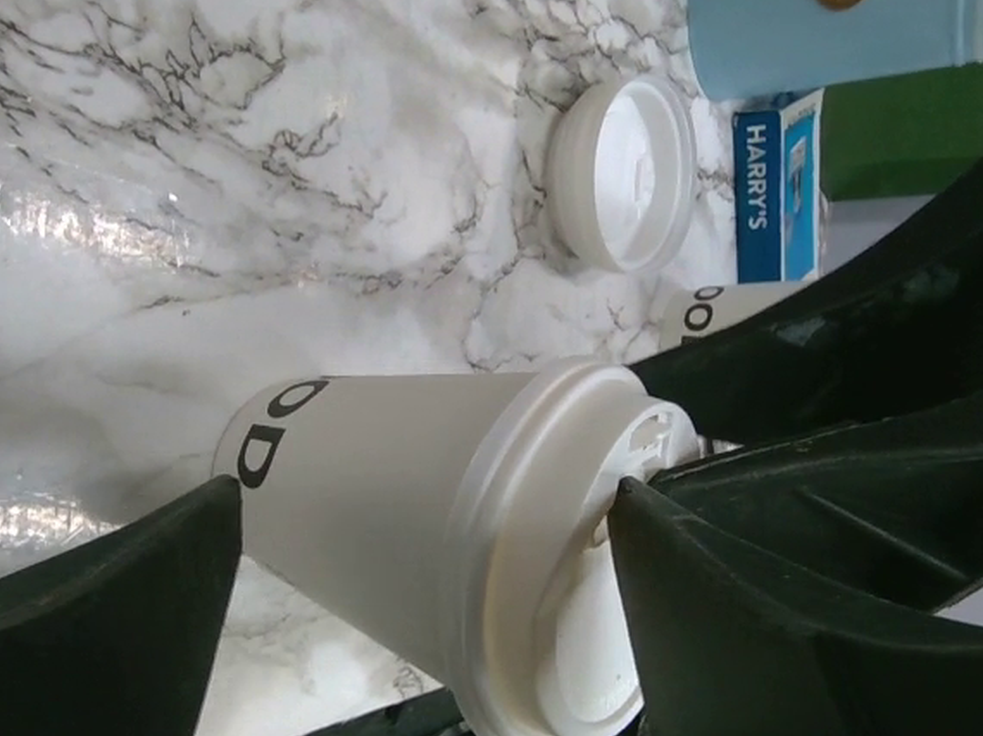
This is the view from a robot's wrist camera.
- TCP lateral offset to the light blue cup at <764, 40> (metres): right: 0.191
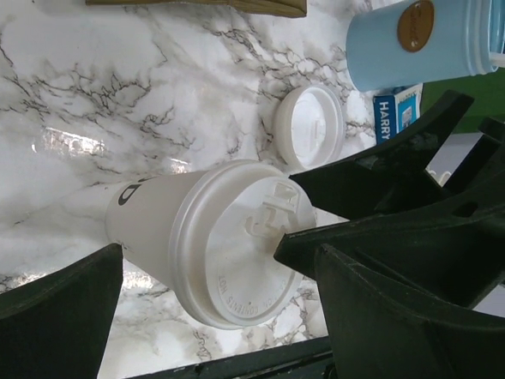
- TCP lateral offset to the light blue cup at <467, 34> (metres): right: 0.258
